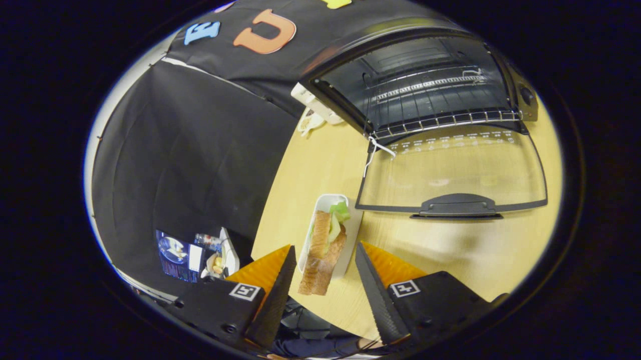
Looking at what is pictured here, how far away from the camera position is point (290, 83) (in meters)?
0.632

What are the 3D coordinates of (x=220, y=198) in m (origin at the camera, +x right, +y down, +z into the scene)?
(-0.545, 0.093, 0.705)

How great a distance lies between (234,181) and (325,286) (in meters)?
0.777

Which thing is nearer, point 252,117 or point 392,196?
point 392,196

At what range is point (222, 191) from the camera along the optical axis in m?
0.705

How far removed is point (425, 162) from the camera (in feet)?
0.693

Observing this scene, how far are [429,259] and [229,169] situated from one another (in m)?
0.858

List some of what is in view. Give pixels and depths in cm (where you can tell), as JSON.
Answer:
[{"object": "narrow white tray", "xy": [328, 202], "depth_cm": 26.0}, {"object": "wooden table", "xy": [450, 255]}, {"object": "toaster oven", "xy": [425, 85]}, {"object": "white string", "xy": [384, 148]}, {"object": "wire rack", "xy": [440, 120]}]

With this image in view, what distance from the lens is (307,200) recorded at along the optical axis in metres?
0.386

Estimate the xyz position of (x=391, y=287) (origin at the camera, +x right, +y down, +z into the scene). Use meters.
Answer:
(0.036, 0.066, 0.063)

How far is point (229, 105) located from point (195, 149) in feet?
1.010

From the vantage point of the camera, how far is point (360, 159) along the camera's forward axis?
0.313 m

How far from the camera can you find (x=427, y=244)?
165 millimetres

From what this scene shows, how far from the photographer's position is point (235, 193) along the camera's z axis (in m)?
0.753

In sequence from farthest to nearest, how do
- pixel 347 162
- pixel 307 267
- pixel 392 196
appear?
pixel 347 162 > pixel 392 196 > pixel 307 267

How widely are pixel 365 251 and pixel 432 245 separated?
0.377 feet

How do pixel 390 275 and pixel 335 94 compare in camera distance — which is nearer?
pixel 390 275

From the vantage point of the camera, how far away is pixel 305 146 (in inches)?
19.65
